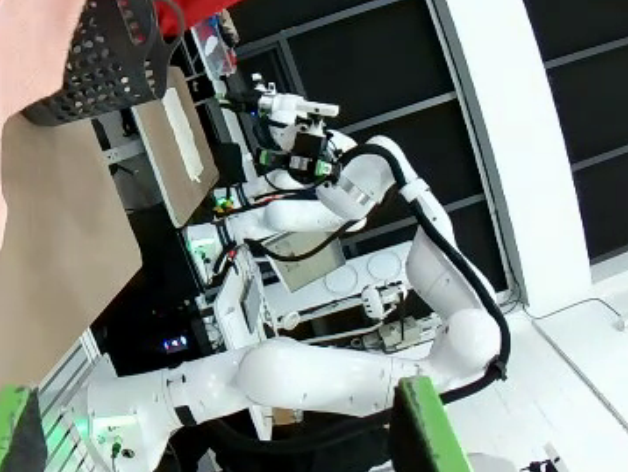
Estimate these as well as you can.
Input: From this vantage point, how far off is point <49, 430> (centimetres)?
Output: 91.8 centimetres
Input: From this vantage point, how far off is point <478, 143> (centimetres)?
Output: 416.1 centimetres
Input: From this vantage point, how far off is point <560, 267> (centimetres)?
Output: 421.7 centimetres
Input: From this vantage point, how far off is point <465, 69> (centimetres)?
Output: 395.9 centimetres
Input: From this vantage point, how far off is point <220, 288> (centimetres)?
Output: 218.3 centimetres
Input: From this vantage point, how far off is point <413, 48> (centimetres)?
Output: 410.1 centimetres
